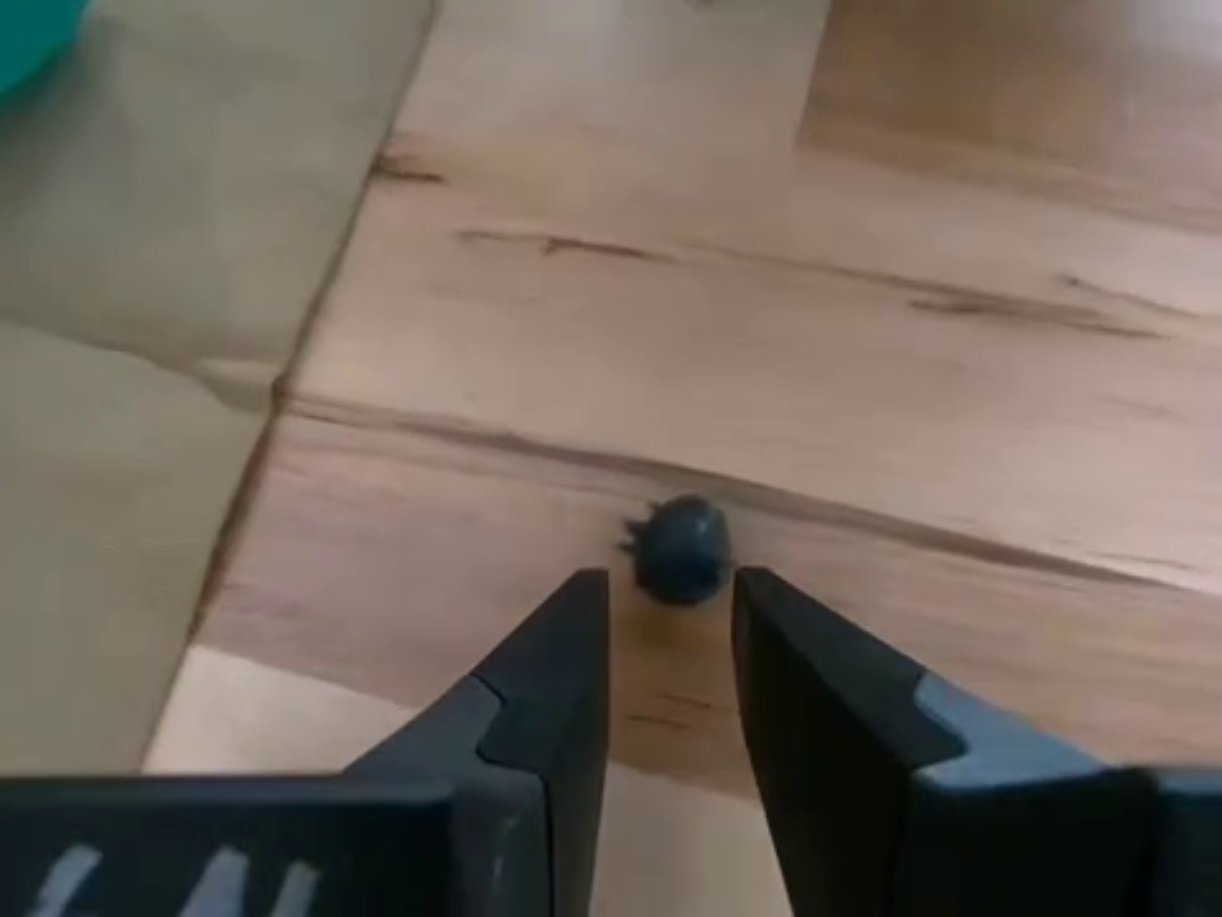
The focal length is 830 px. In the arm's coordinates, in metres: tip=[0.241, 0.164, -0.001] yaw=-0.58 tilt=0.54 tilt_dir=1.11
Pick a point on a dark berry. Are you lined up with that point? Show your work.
Dark berry: at (683, 541)
Going straight down, the gripper lands at: (683, 600)
Gap right in the image ≈ 0.000 m
Gap up in the image ≈ 0.008 m
Image right, in the arm's axes = (cos(yaw), sin(yaw)) = (cos(-0.58), sin(-0.58)) = (0.836, -0.548)
Image up, in the arm's axes = (-sin(yaw), cos(yaw)) = (0.548, 0.836)
Move = gap right × image right + gap up × image up = 0.000 × (0.836, -0.548) + 0.008 × (0.548, 0.836) = (0.004, 0.007) m
Goal = tip + move = (0.241, 0.164) + (0.004, 0.007) = (0.245, 0.171) m
Distance to move = √(0.004² + 0.007²) = 0.008 m
Lined up (within 0.02 m)? 0.008 < 0.02, so yes
